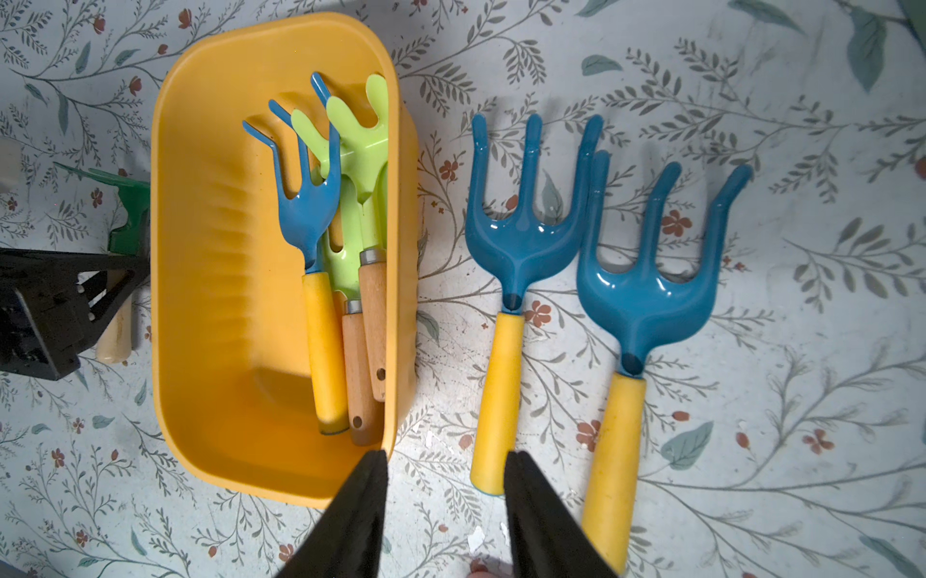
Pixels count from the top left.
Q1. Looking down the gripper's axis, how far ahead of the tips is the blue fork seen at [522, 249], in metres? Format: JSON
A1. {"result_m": 0.127}

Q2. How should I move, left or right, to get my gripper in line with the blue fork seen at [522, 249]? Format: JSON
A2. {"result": "right"}

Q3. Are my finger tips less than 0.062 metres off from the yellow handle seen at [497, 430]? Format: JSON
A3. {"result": false}

